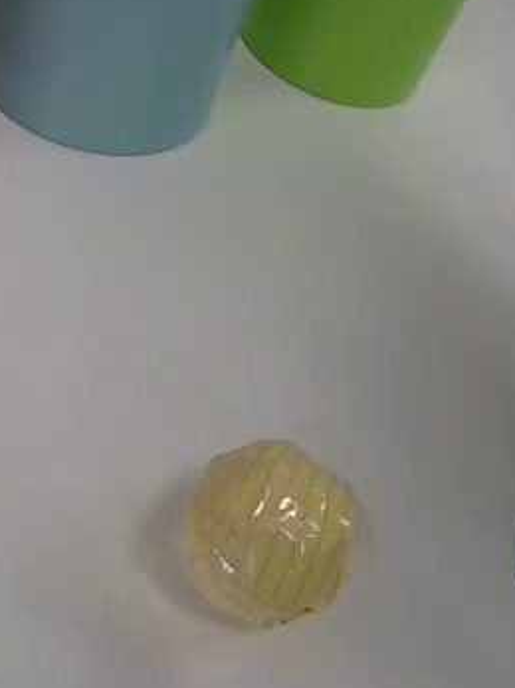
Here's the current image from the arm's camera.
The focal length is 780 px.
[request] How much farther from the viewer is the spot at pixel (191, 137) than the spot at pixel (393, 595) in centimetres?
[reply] 14.7cm.
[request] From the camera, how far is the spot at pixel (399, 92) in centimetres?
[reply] 57.8cm.
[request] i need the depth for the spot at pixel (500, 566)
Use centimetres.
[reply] 36.8cm.
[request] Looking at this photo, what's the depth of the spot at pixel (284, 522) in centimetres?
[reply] 28.2cm.
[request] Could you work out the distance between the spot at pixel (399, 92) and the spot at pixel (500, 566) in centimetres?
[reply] 35.9cm.
